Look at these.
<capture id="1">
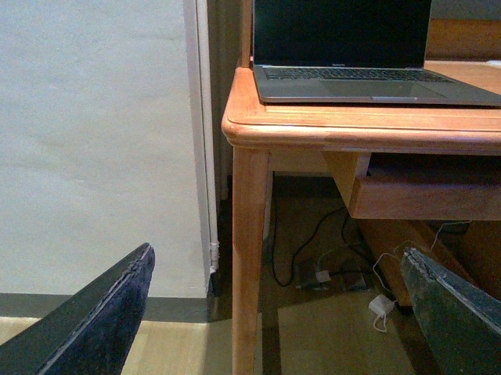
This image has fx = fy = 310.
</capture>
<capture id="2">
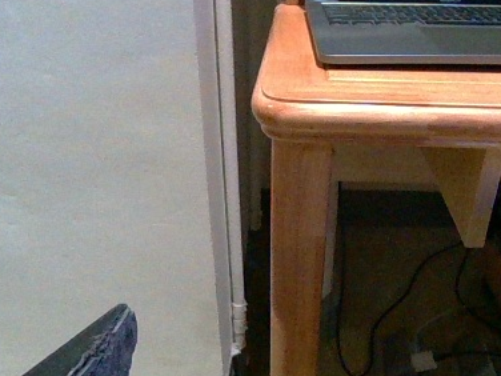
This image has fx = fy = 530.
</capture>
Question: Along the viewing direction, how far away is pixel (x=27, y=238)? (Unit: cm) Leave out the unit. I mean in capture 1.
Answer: 76.7

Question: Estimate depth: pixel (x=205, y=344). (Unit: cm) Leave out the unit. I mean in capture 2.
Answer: 83.1

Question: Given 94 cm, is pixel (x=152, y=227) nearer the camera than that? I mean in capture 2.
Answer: yes

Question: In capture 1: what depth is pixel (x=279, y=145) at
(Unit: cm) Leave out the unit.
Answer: 31.3

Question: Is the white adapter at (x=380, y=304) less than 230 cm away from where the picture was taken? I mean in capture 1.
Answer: yes

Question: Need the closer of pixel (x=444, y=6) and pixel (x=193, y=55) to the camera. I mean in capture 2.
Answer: pixel (x=444, y=6)

